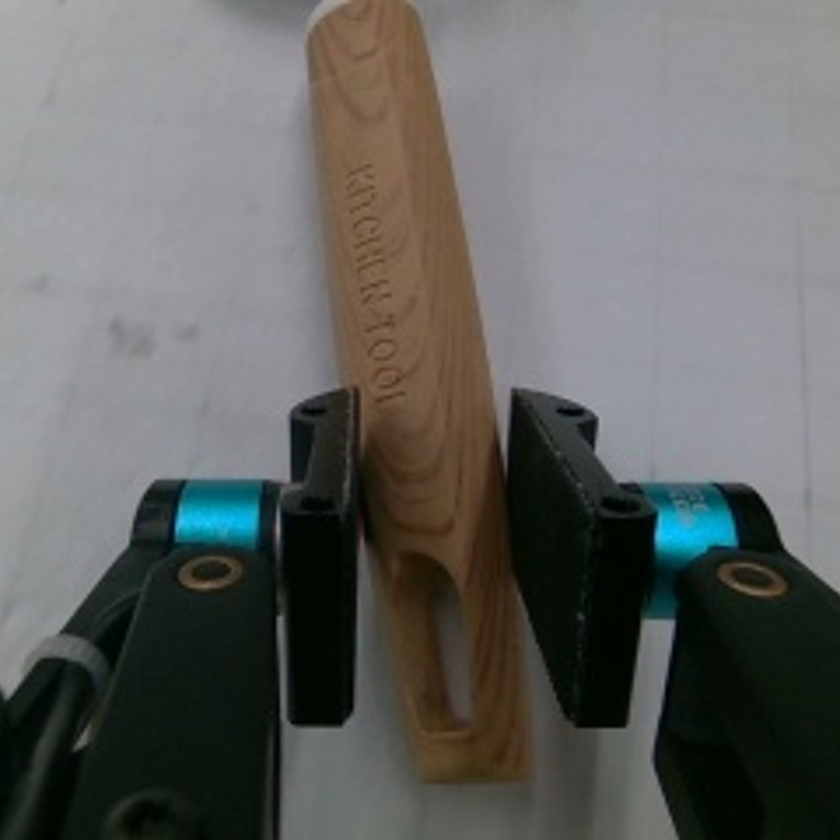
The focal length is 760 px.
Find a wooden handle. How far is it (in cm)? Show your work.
Position in the image: (407, 323)
Edge pixels: (363, 401), (487, 381)
Size in the image = sqrt((487 - 363)^2 + (401 - 381)^2) = 126 px
Real size: about 1.6 cm
Depth = focal length * real size / size in the image = 760 * 1.6 / 126 = 9.7 cm
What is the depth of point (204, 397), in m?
0.128
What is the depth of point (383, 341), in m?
0.096
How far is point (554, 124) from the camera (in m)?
0.143
